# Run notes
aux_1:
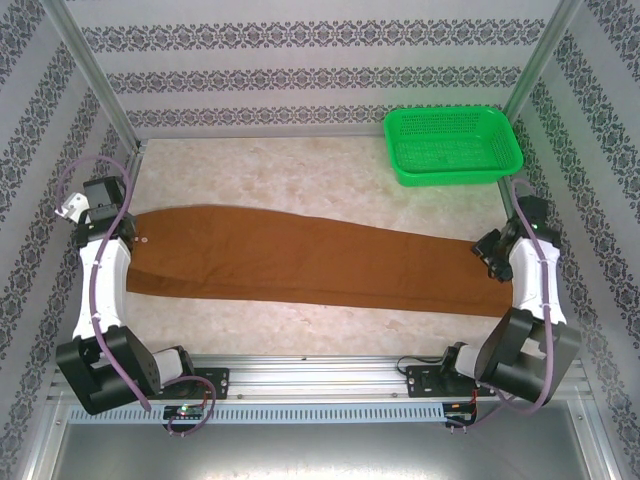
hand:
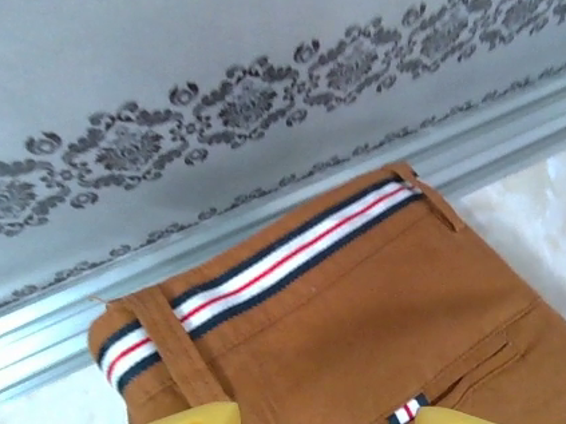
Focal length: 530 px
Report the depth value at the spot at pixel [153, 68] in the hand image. About 0.21 metres.
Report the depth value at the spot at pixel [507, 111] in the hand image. The camera is 0.41 metres from the spot at pixel [507, 111] in the hand image.
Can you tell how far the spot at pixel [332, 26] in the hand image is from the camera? Around 0.24 metres.
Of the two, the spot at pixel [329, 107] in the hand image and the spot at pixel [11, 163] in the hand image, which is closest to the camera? The spot at pixel [11, 163] in the hand image, it seems.
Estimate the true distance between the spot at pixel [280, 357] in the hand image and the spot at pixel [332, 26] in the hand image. About 0.16 metres.
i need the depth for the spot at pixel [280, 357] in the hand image 0.27 metres, roughly.
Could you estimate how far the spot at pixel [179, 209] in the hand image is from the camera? I'd say 0.33 metres.
